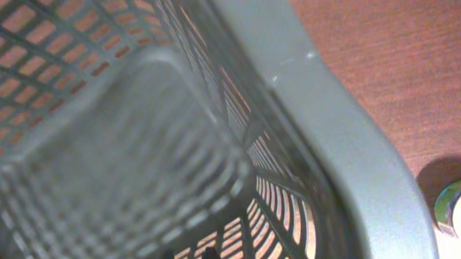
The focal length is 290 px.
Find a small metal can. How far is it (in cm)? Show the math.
Pixel: (456, 208)
Edges: (456, 182), (456, 236)
Apparent span = 236 - 182 = 54 px
True span: about 5.6 cm
Depth = focal length * true span / apparent span = 290 * 5.6 / 54 = 30.1 cm
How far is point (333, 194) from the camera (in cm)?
8.3
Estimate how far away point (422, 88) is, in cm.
31.5
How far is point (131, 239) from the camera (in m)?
0.36
